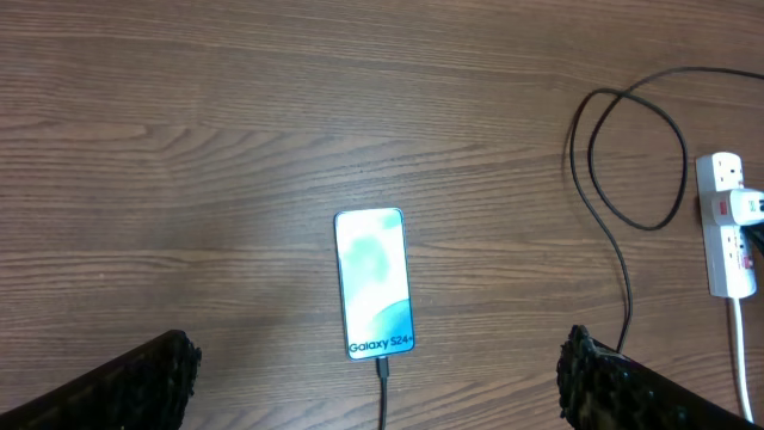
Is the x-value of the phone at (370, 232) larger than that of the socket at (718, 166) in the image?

No

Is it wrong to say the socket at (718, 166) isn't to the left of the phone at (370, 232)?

No

